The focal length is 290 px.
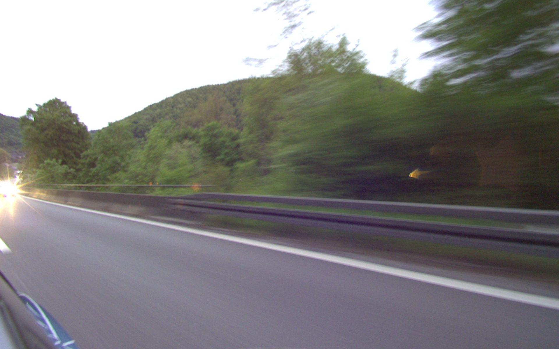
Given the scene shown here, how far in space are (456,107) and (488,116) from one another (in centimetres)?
232

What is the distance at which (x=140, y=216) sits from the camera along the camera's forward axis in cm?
1089

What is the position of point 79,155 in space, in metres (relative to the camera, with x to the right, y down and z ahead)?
(-39.27, -3.58, 58.36)

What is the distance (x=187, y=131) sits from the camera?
51496 millimetres

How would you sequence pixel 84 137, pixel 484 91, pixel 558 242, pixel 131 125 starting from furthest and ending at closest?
pixel 84 137 > pixel 131 125 > pixel 484 91 > pixel 558 242

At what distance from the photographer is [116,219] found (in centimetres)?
1057

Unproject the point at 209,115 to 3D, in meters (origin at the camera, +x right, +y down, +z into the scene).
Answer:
(-14.01, -11.95, 61.96)

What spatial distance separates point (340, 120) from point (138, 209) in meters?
8.25

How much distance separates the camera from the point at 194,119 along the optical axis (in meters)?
54.0

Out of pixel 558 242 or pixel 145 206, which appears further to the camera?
pixel 145 206

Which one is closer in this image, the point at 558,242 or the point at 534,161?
the point at 558,242

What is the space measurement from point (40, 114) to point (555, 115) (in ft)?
237

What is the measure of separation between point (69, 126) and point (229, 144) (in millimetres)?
31345

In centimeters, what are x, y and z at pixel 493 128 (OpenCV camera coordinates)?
(572, -116, 763)

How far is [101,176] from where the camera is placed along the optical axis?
159 ft

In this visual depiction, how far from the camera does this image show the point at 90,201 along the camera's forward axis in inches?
605

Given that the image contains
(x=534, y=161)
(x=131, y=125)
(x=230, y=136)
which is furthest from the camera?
(x=230, y=136)

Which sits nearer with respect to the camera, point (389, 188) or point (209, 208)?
point (209, 208)

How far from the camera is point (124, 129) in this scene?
154 feet

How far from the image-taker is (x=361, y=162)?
967 centimetres

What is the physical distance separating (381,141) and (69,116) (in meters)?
65.2

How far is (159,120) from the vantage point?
51040 millimetres

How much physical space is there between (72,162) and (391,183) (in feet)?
212
